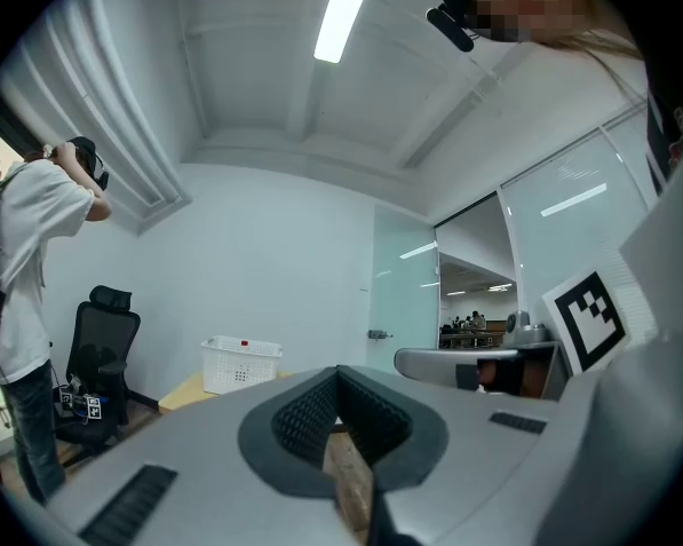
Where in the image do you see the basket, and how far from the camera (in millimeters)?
[241, 362], 619 millimeters

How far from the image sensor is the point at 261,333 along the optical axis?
1318 mm

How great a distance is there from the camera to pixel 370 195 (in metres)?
2.176

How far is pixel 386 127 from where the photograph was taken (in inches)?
79.14

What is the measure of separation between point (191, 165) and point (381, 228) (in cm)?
227.7

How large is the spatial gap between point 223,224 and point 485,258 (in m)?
4.190

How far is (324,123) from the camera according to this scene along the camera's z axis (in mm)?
1977

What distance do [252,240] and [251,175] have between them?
772 millimetres

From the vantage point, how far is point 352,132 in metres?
2.118

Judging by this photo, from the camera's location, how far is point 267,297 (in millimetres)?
1399

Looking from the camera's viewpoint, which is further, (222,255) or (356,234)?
(356,234)

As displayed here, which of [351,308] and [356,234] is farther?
[356,234]

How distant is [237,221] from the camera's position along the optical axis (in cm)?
144.7

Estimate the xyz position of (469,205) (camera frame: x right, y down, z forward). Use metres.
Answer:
(1.418, -0.760, 1.619)

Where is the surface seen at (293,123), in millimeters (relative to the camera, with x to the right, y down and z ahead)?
(-583, -1889, 1748)

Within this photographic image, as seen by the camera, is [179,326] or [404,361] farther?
[179,326]

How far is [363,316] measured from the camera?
1637 millimetres

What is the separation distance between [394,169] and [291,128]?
160.5 centimetres
